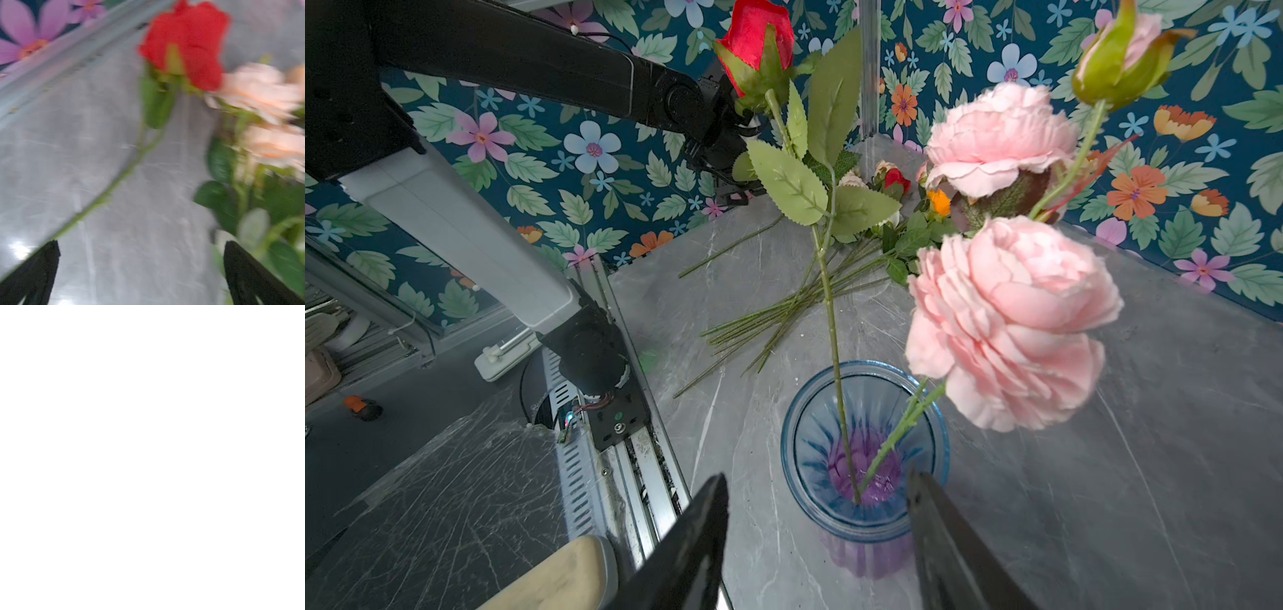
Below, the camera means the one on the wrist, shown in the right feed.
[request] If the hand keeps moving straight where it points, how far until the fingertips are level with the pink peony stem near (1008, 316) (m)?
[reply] 0.035
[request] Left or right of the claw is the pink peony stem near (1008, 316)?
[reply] right
